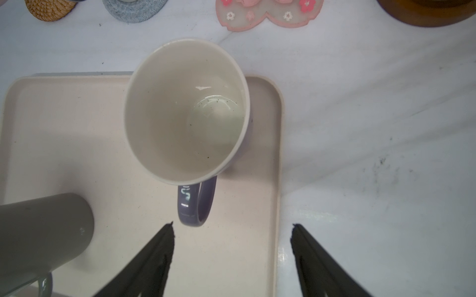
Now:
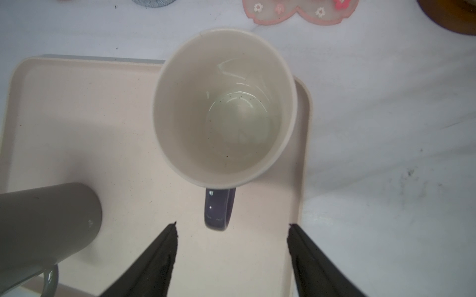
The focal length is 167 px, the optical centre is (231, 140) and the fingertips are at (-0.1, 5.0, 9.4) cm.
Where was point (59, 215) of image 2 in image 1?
[50, 223]
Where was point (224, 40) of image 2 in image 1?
[185, 49]
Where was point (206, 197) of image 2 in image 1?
[179, 195]
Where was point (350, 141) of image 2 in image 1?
[323, 135]
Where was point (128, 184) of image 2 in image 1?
[117, 191]
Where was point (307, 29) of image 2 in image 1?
[277, 32]
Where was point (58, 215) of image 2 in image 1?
[49, 223]
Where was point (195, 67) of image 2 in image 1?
[164, 76]
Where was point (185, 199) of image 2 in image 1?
[171, 202]
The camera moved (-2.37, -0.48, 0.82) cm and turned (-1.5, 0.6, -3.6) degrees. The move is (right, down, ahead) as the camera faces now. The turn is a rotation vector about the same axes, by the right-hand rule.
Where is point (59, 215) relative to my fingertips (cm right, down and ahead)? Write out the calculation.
In image 1: (50, 223)
Lens distortion: small
Corrected for the turn = (50, 223) rotated by (1.5, -0.6, 3.6) degrees = (44, 207)
Disparity in x = 44 - 59 = -15 px
Pixels from centre = 44 - 231 = -187 px
Depth = (focal length * move right - pixels from centre * move ahead) / disparity = (167 * (-2.37) - (-187) * 0.82) / (-15) = (-395.79 - (-153.34)) / (-15) = -242.45 / (-15) = 16.2 cm
Right of the camera ~ -16.8 cm
Down from the camera ~ 6.9 cm
Offset = (right, down, depth) - fingertips = (-16.8, 6.9, 16.2) - (-0.1, 5.0, 9.4) = (-16.7, 1.9, 6.8) cm
Would closing now pinch that exact spot? no
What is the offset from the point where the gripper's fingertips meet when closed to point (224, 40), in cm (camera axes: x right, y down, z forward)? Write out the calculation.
In image 1: (185, 49)
Lens distortion: small
Corrected for the turn = (185, 49) rotated by (1.5, -0.6, 3.6) degrees = (188, 40)
Disparity in x = 188 - 224 = -36 px
Pixels from centre = 188 - 231 = -43 px
Depth = (focal length * move right - pixels from centre * move ahead) / disparity = (167 * (-2.37) - (-43) * 0.82) / (-36) = (-395.79 - (-35.26)) / (-36) = -360.53 / (-36) = 10.0 cm
Right of the camera ~ -0.4 cm
Down from the camera ~ -5.6 cm
Offset = (right, down, depth) - fingertips = (-0.4, -5.6, 10.0) - (-0.1, 5.0, 9.4) = (-0.3, -10.6, 0.6) cm
Would closing now pinch that exact spot? no
